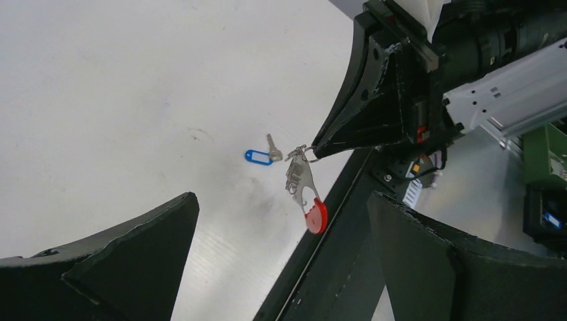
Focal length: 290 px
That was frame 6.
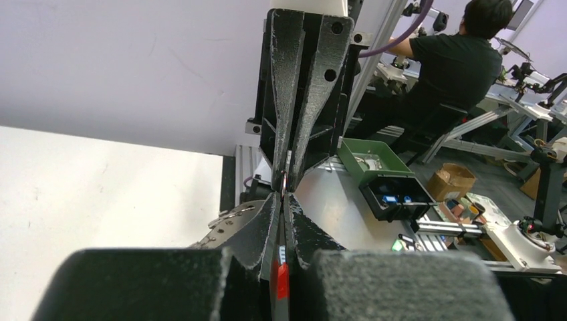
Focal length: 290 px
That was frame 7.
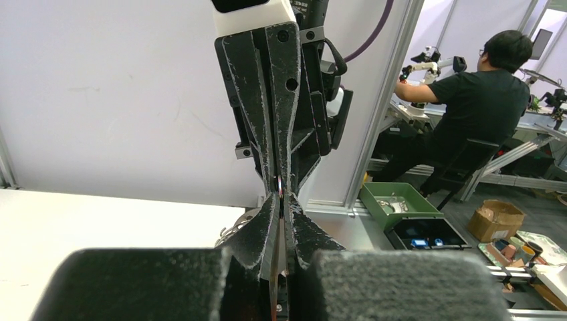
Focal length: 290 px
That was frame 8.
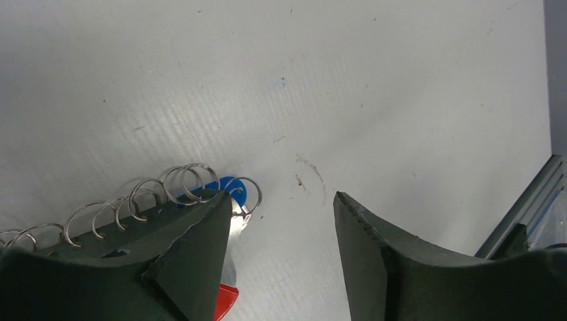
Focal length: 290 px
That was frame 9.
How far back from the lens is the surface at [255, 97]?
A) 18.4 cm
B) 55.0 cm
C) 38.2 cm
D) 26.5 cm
A)
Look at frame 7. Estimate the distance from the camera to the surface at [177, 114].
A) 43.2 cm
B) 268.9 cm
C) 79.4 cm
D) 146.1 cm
C)
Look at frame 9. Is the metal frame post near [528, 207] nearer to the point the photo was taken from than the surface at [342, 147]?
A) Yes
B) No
B)
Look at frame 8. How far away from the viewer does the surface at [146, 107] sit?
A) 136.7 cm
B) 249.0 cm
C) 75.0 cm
C)
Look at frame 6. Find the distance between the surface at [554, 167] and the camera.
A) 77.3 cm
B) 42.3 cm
A)
